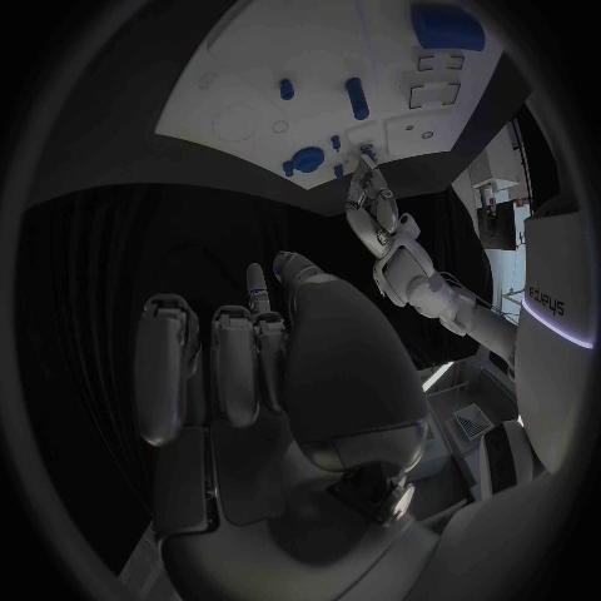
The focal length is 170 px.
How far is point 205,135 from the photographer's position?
162mm

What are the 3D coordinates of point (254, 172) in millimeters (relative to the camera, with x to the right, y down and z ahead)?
(-87, -213, 305)

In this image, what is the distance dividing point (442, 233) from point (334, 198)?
95.6 cm

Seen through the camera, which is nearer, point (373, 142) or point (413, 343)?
point (373, 142)

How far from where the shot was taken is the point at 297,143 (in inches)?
9.17

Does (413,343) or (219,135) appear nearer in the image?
(219,135)

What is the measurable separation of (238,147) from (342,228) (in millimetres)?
887

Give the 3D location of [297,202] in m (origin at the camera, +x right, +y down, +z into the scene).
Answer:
(0.003, -0.282, 0.569)

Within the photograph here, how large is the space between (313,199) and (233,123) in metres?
0.451

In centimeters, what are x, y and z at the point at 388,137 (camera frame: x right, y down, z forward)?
(16.0, -22.6, 21.3)

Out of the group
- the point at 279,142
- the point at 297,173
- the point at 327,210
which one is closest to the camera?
the point at 279,142

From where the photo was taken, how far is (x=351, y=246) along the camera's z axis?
1.002m

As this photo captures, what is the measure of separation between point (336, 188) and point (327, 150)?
238 mm

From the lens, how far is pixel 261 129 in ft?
0.605

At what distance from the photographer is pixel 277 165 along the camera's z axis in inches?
11.43

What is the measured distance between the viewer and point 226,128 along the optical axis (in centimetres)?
16.3

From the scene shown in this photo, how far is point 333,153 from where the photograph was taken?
0.912 ft

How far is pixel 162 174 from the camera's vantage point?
0.648 ft

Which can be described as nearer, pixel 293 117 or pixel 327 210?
pixel 293 117

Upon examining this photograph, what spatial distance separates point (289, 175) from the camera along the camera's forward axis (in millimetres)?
296

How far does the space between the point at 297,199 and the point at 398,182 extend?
0.354 meters

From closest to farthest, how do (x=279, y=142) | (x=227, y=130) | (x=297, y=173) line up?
1. (x=227, y=130)
2. (x=279, y=142)
3. (x=297, y=173)

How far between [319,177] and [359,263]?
2.382 ft
